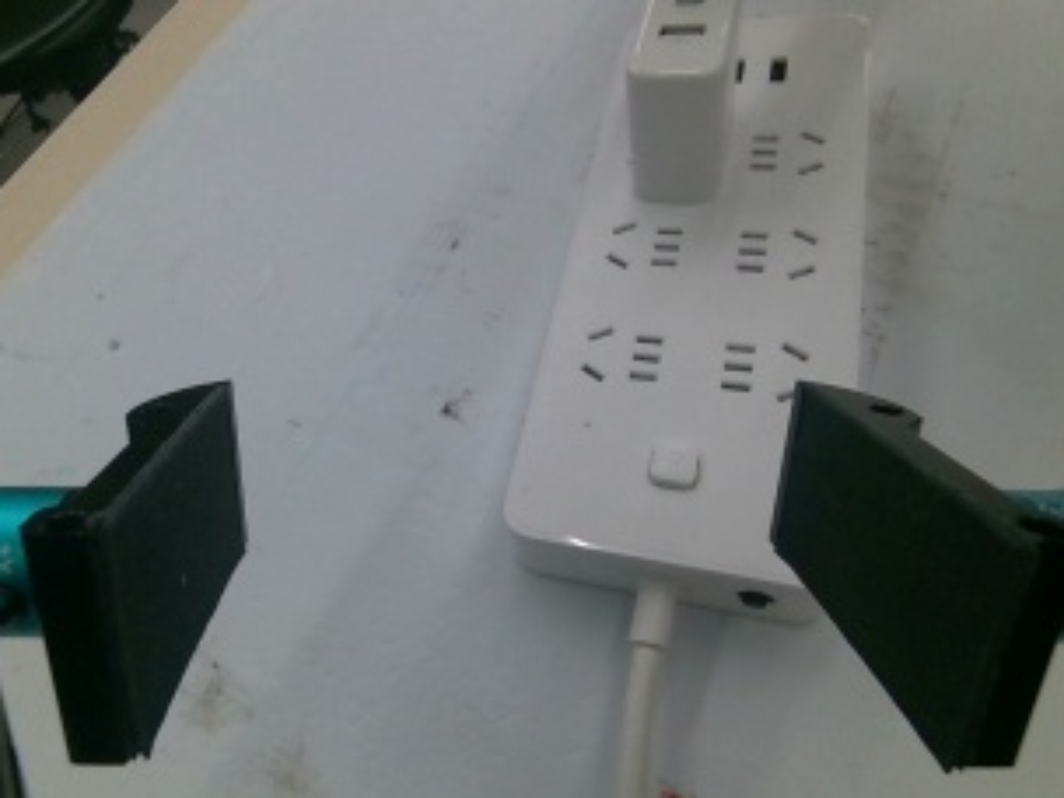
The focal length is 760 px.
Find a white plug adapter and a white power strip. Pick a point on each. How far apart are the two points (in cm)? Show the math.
White plug adapter: at (680, 64), depth ≈ 20.8 cm
White power strip: at (712, 288), depth ≈ 22.7 cm
Gap across the image ≈ 6.0 cm
Depth gap = 22.7 - 20.8 = 1.9 cm
Distance = √(gap across the image² + depth gap²) = √(6.0² + 1.9²) = 6.3 cm
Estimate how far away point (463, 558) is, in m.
0.24
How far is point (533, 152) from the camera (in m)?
0.32
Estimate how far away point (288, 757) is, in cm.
21.8
